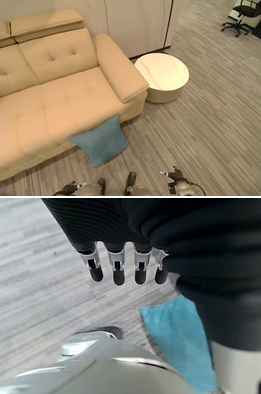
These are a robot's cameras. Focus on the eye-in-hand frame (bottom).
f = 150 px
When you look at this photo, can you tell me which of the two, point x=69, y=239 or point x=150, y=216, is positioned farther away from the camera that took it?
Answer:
Point x=69, y=239.
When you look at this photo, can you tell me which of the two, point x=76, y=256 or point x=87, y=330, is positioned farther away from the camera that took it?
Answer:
Point x=76, y=256.
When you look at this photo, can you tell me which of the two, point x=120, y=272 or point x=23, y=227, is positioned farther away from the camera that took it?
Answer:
Point x=23, y=227.
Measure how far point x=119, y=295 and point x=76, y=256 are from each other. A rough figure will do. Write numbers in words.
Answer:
Two hundred thirty-eight millimetres.
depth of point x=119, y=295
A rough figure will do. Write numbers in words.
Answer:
Five hundred seventy-four millimetres.
